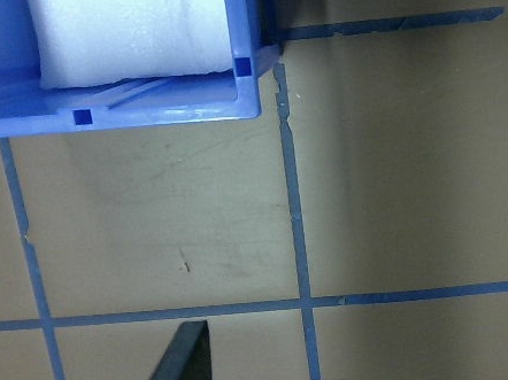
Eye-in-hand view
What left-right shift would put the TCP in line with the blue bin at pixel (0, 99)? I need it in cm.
23.9cm to the left
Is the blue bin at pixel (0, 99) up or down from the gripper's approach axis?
Up
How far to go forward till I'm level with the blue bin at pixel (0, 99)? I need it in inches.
About 8.4in
